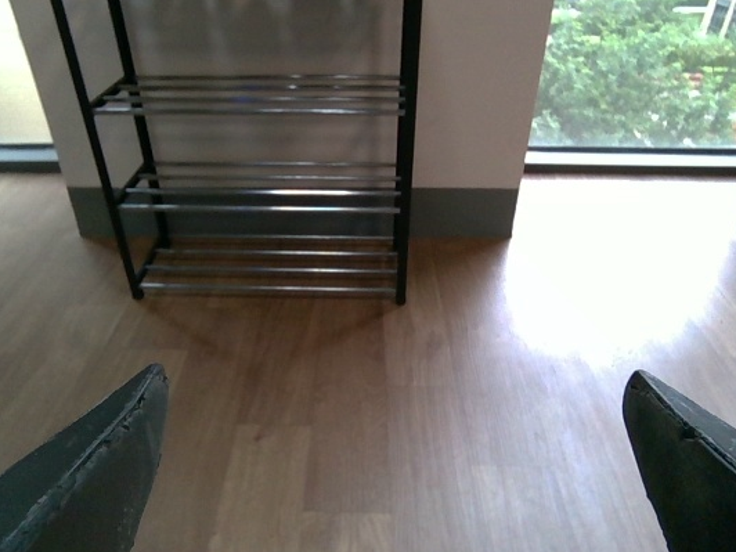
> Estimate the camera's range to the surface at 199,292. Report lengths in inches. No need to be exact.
The depth is 39 in.
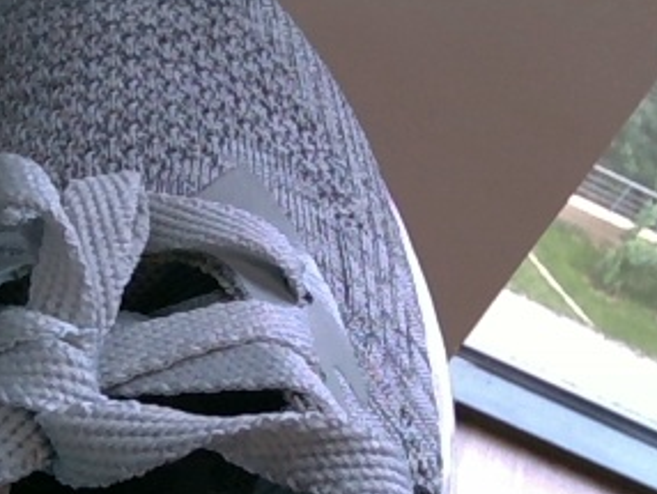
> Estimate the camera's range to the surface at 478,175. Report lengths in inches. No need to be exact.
The depth is 20 in.
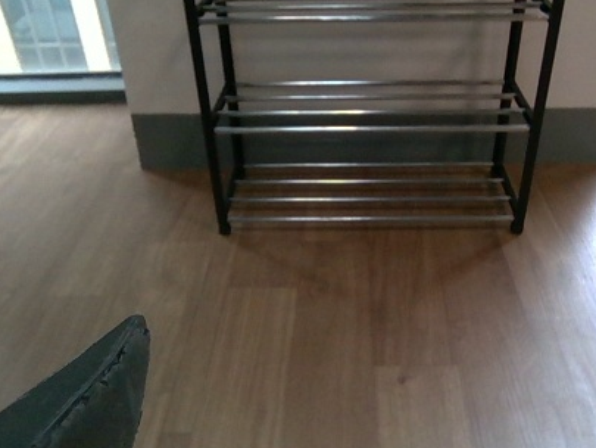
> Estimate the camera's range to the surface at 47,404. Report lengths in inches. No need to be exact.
The depth is 3 in.
